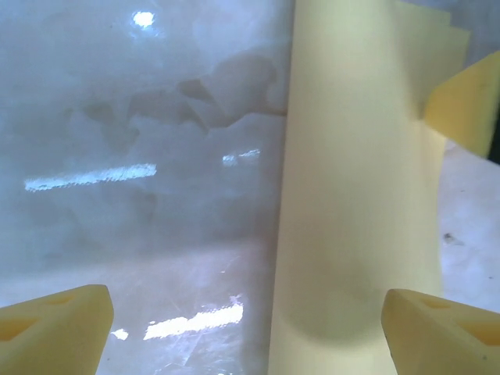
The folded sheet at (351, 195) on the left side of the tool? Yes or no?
No.

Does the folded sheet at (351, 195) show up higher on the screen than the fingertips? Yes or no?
Yes.

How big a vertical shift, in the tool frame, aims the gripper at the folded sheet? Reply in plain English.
To bring the jaws onto the folded sheet vertically in the wrist view, the gripper should travel 0.5 inches up.

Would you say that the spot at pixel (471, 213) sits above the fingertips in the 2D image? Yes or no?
Yes.

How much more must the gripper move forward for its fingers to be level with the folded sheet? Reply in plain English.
Looking down the gripper's axis, the fingertips are behind the folded sheet by 1.9 inches.

